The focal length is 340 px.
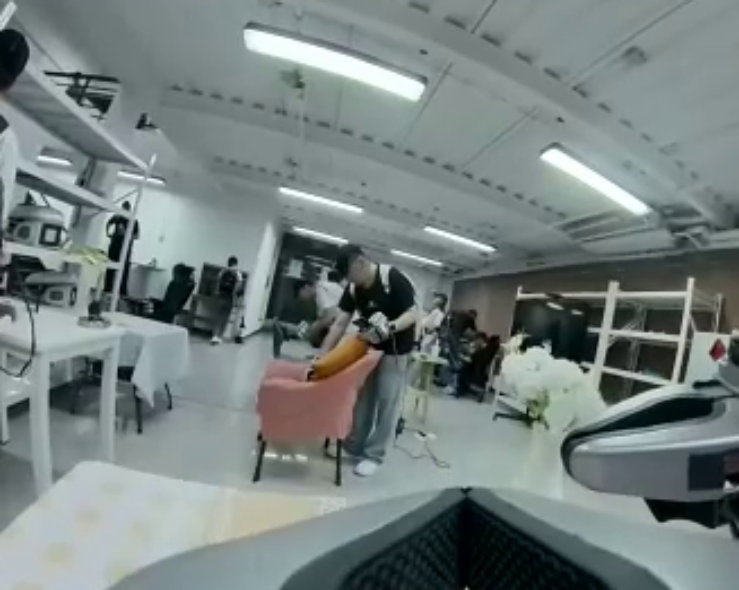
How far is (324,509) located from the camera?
480 millimetres

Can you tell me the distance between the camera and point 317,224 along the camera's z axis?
18.630ft

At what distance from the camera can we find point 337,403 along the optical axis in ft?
6.709

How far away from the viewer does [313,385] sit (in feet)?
6.492

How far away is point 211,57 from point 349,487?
12.229 ft

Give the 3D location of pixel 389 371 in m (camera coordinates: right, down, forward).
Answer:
(0.127, 0.523, 2.296)

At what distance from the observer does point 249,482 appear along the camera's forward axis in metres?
1.907

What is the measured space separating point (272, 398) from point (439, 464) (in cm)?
151.3

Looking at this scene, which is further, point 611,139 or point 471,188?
point 471,188

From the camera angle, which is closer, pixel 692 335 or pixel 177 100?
pixel 692 335

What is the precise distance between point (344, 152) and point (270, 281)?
3006 mm

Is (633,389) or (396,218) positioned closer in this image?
(633,389)

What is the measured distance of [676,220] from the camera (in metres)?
2.690

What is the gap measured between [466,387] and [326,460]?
3401 millimetres

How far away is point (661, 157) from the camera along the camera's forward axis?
81.93 inches

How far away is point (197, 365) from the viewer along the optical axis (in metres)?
4.326

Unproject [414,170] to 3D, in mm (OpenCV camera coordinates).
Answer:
(488, -1474, 3917)

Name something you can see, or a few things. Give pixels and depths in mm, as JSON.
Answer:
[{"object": "pink armchair", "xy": [308, 410], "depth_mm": 1991}]
